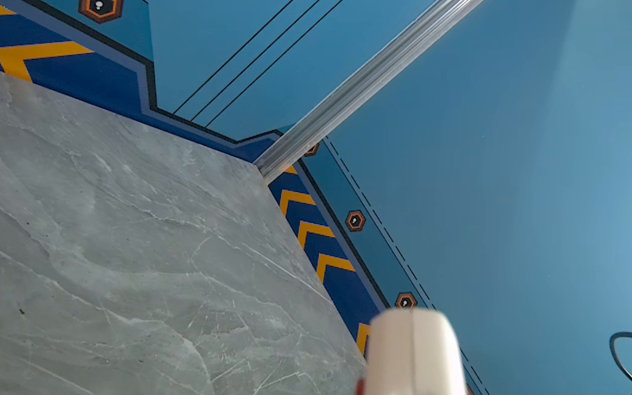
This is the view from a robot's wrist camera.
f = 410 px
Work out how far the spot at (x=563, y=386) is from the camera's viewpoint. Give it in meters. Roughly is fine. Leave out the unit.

0.65

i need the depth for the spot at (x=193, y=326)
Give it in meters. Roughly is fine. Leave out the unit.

0.49

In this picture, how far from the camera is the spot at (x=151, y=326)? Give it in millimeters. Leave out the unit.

453

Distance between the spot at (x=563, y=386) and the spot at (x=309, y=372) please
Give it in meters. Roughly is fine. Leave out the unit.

0.46

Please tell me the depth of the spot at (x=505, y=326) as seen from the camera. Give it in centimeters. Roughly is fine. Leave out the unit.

71

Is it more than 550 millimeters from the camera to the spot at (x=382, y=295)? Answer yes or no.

Yes

